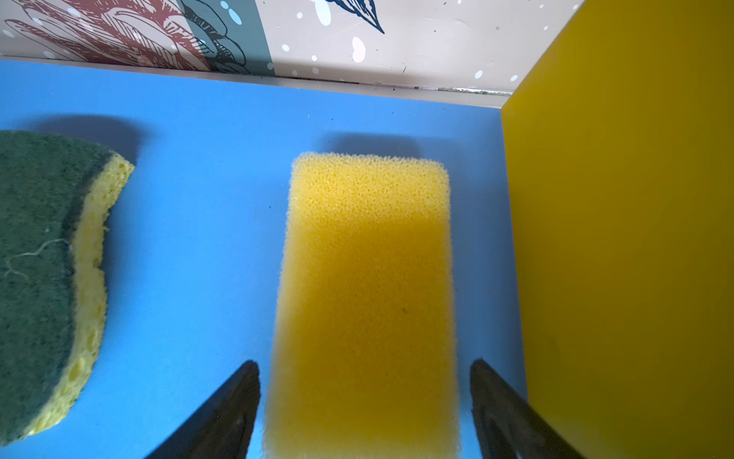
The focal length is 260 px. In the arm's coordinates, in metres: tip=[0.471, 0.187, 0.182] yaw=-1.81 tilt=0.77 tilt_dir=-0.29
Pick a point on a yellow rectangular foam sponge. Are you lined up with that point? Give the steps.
Yellow rectangular foam sponge: pixel (363, 389)
Going straight down, the gripper lands at: (363, 372)
Error right in the picture ≈ 0.000 m
Error up in the picture ≈ -0.004 m
Picture right, in the arm's axes = (cos(yaw), sin(yaw)) = (cos(-1.81), sin(-1.81)) = (-0.237, -0.972)
Picture up, in the arm's axes = (-sin(yaw), cos(yaw)) = (0.972, -0.237)
Move = error right · picture right + error up · picture up = 0.000 · (-0.237, -0.972) + (-0.004) · (0.972, -0.237) = (-0.004, 0.001) m
New position = tip + move = (0.471, 0.187) + (-0.004, 0.001) = (0.467, 0.188) m
Distance to move = √((-0.004)² + 0.001²) = 0.004 m
Lined up (within 0.02 m)? 0.004 < 0.02, so yes
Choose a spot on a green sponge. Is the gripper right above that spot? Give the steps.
Green sponge: pixel (62, 177)
Going straight down, the gripper lands at: (363, 372)
Error right in the picture ≈ -0.126 m
Error up in the picture ≈ 0.071 m
Picture right, in the arm's axes = (cos(yaw), sin(yaw)) = (cos(-1.81), sin(-1.81)) = (-0.237, -0.972)
Picture up, in the arm's axes = (-sin(yaw), cos(yaw)) = (0.972, -0.237)
Move = error right · picture right + error up · picture up = -0.126 · (-0.237, -0.972) + 0.071 · (0.972, -0.237) = (0.099, 0.106) m
New position = tip + move = (0.471, 0.187) + (0.099, 0.106) = (0.570, 0.293) m
Distance to move = √(0.099² + 0.106²) = 0.145 m
Lined up (within 0.02 m)? 0.145 ≥ 0.02, so no
